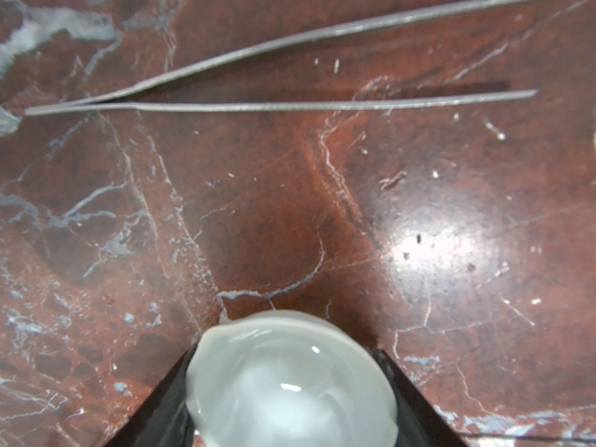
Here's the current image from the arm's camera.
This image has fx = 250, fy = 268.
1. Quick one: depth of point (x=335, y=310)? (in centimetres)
9.4
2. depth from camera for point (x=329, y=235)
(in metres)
0.086
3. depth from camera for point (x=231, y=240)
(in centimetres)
8.8
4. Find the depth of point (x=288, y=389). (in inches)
3.1
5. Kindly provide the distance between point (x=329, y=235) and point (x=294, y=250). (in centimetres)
1.3
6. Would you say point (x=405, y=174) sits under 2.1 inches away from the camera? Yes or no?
no
